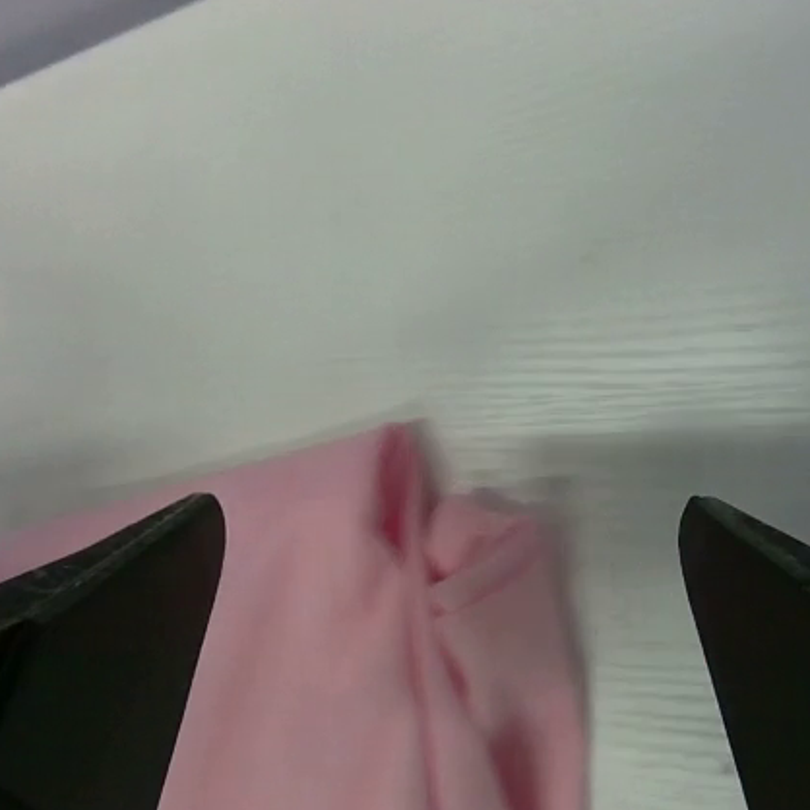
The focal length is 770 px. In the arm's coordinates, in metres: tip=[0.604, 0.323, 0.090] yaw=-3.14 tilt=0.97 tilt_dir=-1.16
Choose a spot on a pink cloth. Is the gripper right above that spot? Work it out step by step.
Pink cloth: at (384, 717)
Going straight down, the gripper lands at: (566, 472)
Offset right in the picture: about -0.059 m
Offset up in the picture: about -0.080 m
Picture right, in the arm's axes = (cos(yaw), sin(yaw)) = (cos(-3.14), sin(-3.14)) = (-1.000, -0.002)
Picture up, in the arm's axes = (-sin(yaw), cos(yaw)) = (0.002, -1.000)
Move = offset right * picture right + offset up * picture up = -0.059 * (-1.000, -0.002) + (-0.080) * (0.002, -1.000) = (0.059, 0.080) m
Target = tip + move = (0.604, 0.323) + (0.059, 0.080) = (0.663, 0.403) m
Distance to move = sqrt(0.059^2 + 0.080^2) = 0.099 m
Lined up (within 0.02 m)? 0.099 >= 0.02, so no
